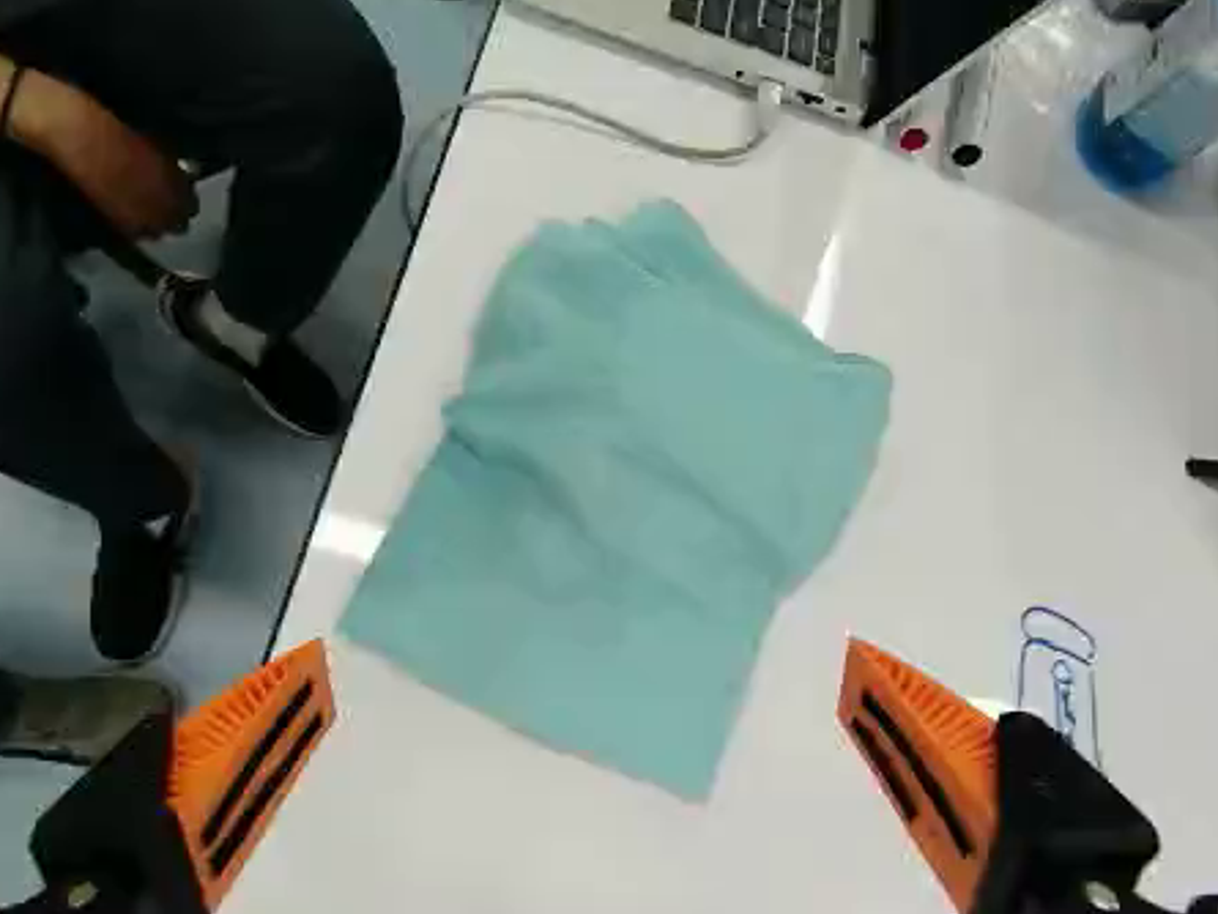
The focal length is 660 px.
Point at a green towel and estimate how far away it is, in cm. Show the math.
Position in the image: (619, 491)
Opposite edges: (456, 398), (806, 573)
Size in the image = sqrt((806 - 456)**2 + (573 - 398)**2) = 391 px
Real size ~ 16.9 cm
Distance from the camera = focal length * real size / size in the image = 660 * 16.9 / 391 = 28.5 cm
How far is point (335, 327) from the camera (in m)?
1.08
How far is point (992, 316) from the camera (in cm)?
37.2
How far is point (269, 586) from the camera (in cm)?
96.7
